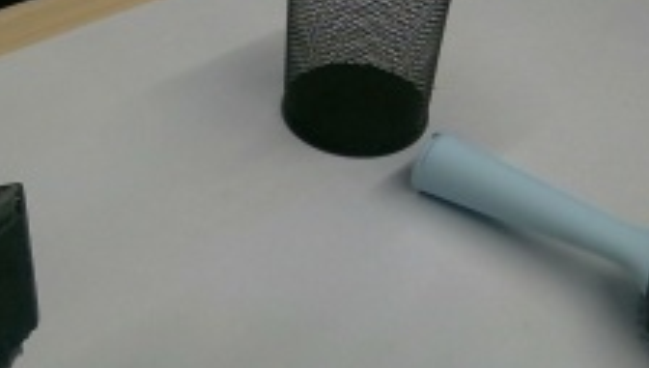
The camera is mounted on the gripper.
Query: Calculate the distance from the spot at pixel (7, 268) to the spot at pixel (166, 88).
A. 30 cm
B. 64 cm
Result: A
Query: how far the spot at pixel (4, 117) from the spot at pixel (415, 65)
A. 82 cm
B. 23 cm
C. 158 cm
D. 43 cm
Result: B
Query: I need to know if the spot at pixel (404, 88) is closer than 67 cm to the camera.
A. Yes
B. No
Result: A
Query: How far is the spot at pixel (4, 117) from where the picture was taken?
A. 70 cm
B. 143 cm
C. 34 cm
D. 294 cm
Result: C
